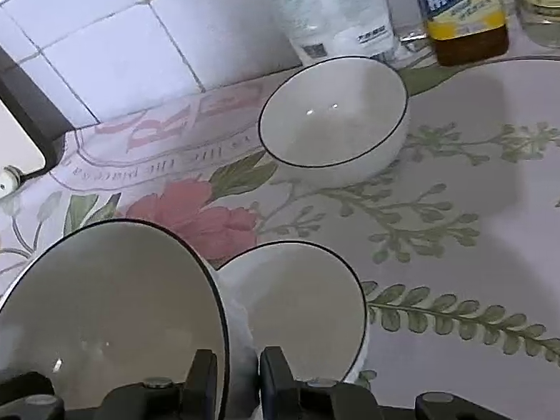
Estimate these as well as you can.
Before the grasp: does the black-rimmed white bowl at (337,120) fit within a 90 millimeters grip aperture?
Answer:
no
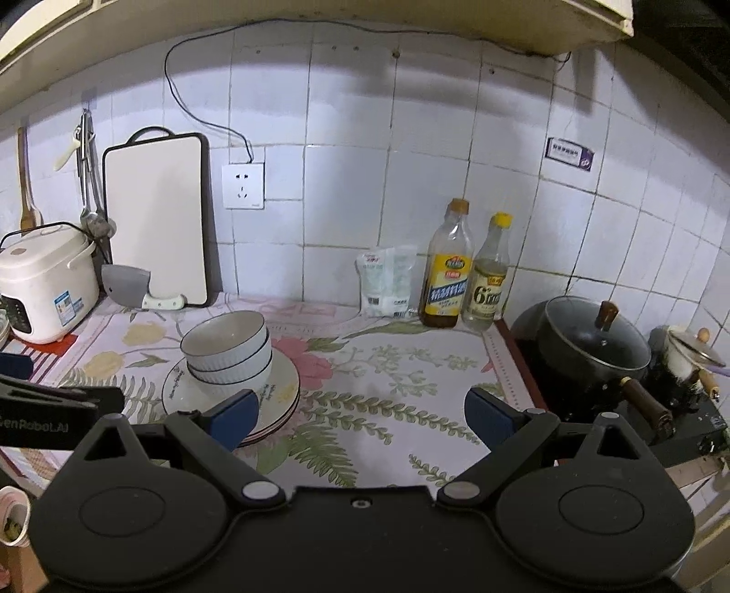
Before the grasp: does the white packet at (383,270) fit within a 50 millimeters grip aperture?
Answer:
no
